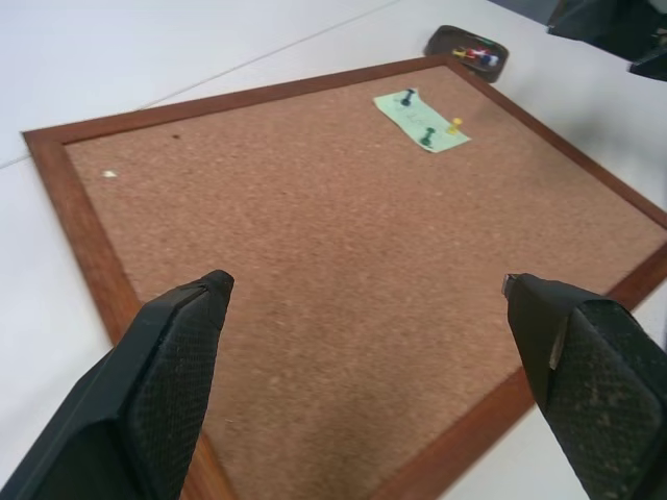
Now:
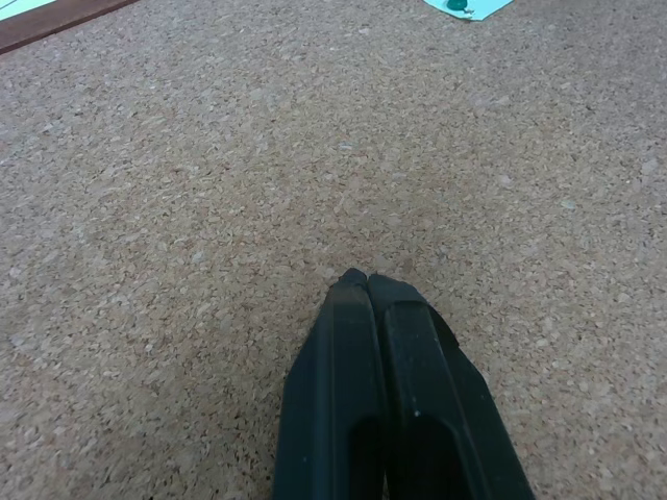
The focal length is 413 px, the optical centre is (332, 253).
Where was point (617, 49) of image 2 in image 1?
[498, 181]
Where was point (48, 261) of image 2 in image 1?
[225, 218]
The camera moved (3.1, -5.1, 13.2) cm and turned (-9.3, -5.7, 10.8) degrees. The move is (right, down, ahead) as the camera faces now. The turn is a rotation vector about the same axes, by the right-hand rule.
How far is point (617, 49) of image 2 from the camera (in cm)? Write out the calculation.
Match in image 1: (498, 181)
Lens distortion: small
Corrected for the turn = (498, 181) rotated by (9.3, 5.7, -10.8) degrees = (533, 67)
Shift in x = 533 - 617 = -84 px
Pixels from centre = 533 - 332 = 201 px
Depth = (focal length * move right - pixels from centre * move ahead) / shift = (413 * 3.1 - 201 * 13.2) / (-84) = (1280.3 - 2653.2) / (-84) = -1372.9 / (-84) = 16.3 cm
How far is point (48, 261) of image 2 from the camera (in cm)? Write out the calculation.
Match in image 1: (225, 218)
Lens distortion: small
Corrected for the turn = (225, 218) rotated by (9.3, 5.7, -10.8) degrees = (255, 168)
Shift in x = 255 - 48 = 207 px
Pixels from centre = 255 - 332 = -77 px
Depth = (focal length * move right - pixels from centre * move ahead) / shift = (413 * 3.1 - (-77) * 13.2) / 207 = (1280.3 - (-1016.4)) / 207 = 2296.7 / 207 = 11.1 cm
